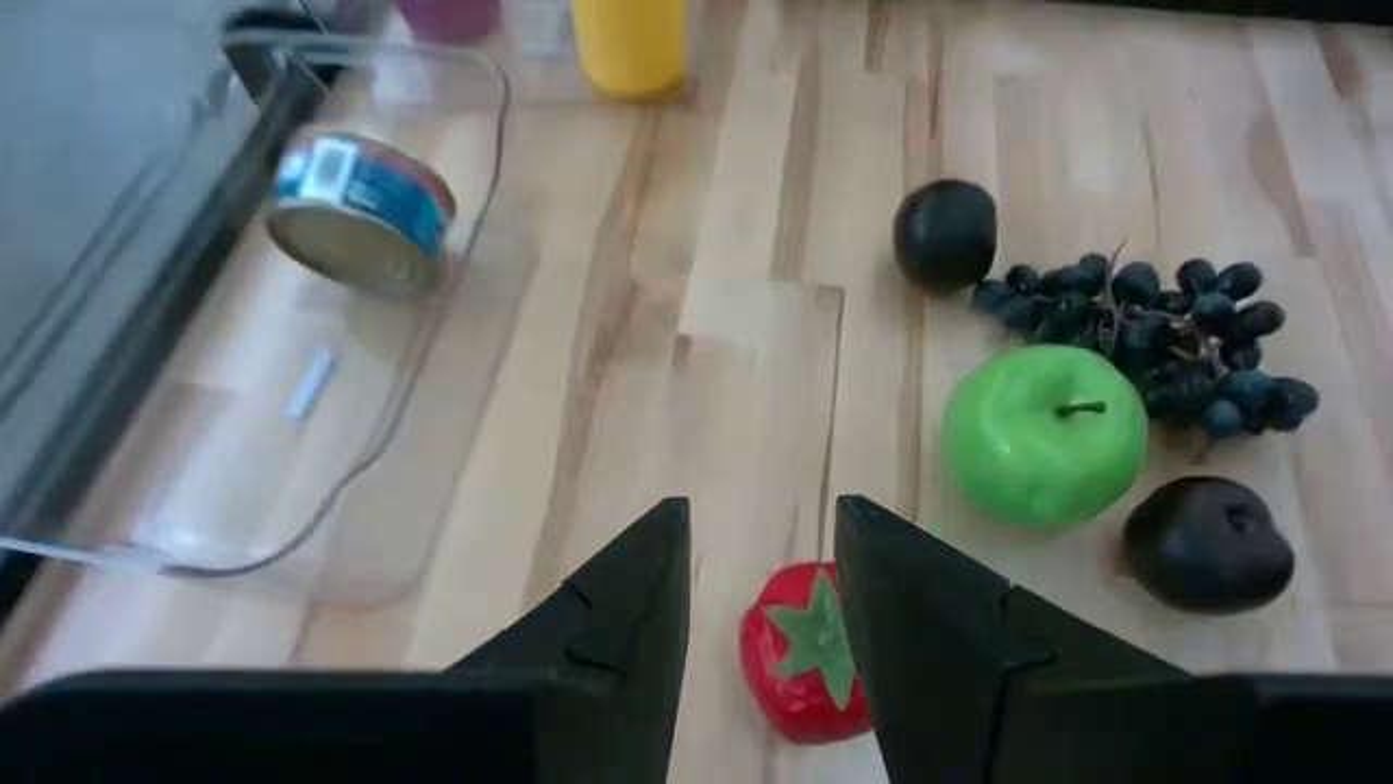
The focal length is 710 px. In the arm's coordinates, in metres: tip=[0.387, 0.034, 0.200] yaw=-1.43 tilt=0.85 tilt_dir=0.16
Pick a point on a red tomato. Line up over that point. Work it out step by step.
Red tomato: pixel (795, 652)
Spot straight below the gripper: (742, 672)
Gap right in the picture ≈ 0.019 m
Gap up in the picture ≈ 0.004 m
Picture right, in the arm's axes = (cos(yaw), sin(yaw)) = (cos(-1.43), sin(-1.43)) = (0.140, -0.990)
Picture up, in the arm's axes = (-sin(yaw), cos(yaw)) = (0.990, 0.140)
Move = gap right × picture right + gap up × picture up = 0.019 × (0.140, -0.990) + 0.004 × (0.990, 0.140) = (0.007, -0.018) m
New position = tip + move = (0.387, 0.034) + (0.007, -0.018) = (0.394, 0.016) m
Length of the move = √(0.007² + (-0.018)²) = 0.019 m
Lined up before the move (within 0.02 m)? 0.019 < 0.02, so yes
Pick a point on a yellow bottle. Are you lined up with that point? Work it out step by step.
Yellow bottle: pixel (632, 35)
Spot straight below the gripper: (742, 672)
Gap right in the picture ≈ -0.058 m
Gap up in the picture ≈ 0.361 m
Picture right, in the arm's axes = (cos(yaw), sin(yaw)) = (cos(-1.43), sin(-1.43)) = (0.140, -0.990)
Picture up, in the arm's axes = (-sin(yaw), cos(yaw)) = (0.990, 0.140)
Move = gap right × picture right + gap up × picture up = -0.058 × (0.140, -0.990) + 0.361 × (0.990, 0.140) = (0.349, 0.108) m
New position = tip + move = (0.387, 0.034) + (0.349, 0.108) = (0.736, 0.142) m
Length of the move = √(0.349² + 0.108²) = 0.365 m
Lined up (within 0.02 m)? 0.365 ≥ 0.02, so no
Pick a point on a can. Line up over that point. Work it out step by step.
Can: pixel (360, 216)
Spot straight below the gripper: (742, 672)
Gap right in the picture ≈ -0.174 m
Gap up in the picture ≈ 0.195 m
Picture right, in the arm's axes = (cos(yaw), sin(yaw)) = (cos(-1.43), sin(-1.43)) = (0.140, -0.990)
Picture up, in the arm's axes = (-sin(yaw), cos(yaw)) = (0.990, 0.140)
Move = gap right × picture right + gap up × picture up = -0.174 × (0.140, -0.990) + 0.195 × (0.990, 0.140) = (0.169, 0.200) m
New position = tip + move = (0.387, 0.034) + (0.169, 0.200) = (0.556, 0.234) m
Length of the move = √(0.169² + 0.200²) = 0.262 m
Lined up before the move (within 0.02 m)? 0.262 ≥ 0.02, so no
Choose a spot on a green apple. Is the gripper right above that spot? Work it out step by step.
Green apple: pixel (1041, 434)
Spot straight below the gripper: (742, 672)
Gap right in the picture ≈ 0.120 m
Gap up in the picture ≈ 0.086 m
Picture right, in the arm's axes = (cos(yaw), sin(yaw)) = (cos(-1.43), sin(-1.43)) = (0.140, -0.990)
Picture up, in the arm's axes = (-sin(yaw), cos(yaw)) = (0.990, 0.140)
Move = gap right × picture right + gap up × picture up = 0.120 × (0.140, -0.990) + 0.086 × (0.990, 0.140) = (0.102, -0.107) m
New position = tip + move = (0.387, 0.034) + (0.102, -0.107) = (0.489, -0.073) m
Length of the move = √(0.102² + (-0.107)²) = 0.148 m
Lined up (within 0.02 m)? 0.148 ≥ 0.02, so no
